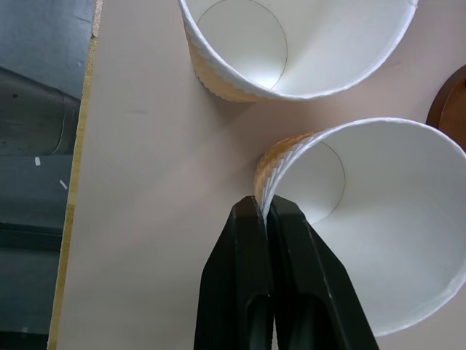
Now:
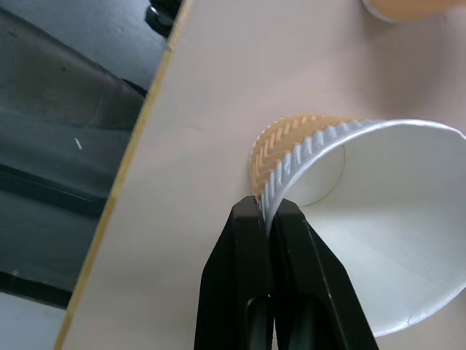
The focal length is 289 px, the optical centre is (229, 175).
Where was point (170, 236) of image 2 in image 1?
[142, 233]
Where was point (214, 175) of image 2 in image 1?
[174, 158]
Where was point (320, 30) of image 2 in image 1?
out of view
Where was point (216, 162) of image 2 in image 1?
[173, 144]
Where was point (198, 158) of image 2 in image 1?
[153, 143]
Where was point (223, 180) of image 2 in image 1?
[184, 161]
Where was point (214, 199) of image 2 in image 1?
[179, 183]
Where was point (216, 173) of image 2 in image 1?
[175, 155]
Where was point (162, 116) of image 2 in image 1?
[105, 106]
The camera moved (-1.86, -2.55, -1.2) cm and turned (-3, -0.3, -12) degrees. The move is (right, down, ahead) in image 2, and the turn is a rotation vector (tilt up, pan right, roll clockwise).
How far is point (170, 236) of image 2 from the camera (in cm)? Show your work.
In image 1: (142, 233)
Lens distortion: small
With the camera's turn undone = (142, 233) rotated by (3, 0.3, 12) degrees = (136, 198)
Disparity in y = 198 − 236 = -38 px
Pixels from centre = 198 − 175 = 23 px
Depth = (focal length × move down − pixels from centre × move ahead) ÷ disparity = (289 × (-2.55) − 23 × (-1.2)) ÷ (-38) = (-736.95 − (-27.6)) ÷ (-38) = -709.35 ÷ (-38) = 18.7 cm
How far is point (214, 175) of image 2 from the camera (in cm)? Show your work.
In image 1: (174, 158)
Lens distortion: small
With the camera's turn undone = (174, 158) rotated by (3, 0.3, 12) degrees = (182, 132)
Disparity in y = 132 − 175 = -43 px
Pixels from centre = 132 − 175 = -43 px
Depth = (focal length × move down − pixels from centre × move ahead) ÷ disparity = (289 × (-2.55) − (-43) × (-1.2)) ÷ (-43) = (-736.95 − 51.6) ÷ (-43) = -788.55 ÷ (-43) = 18.3 cm
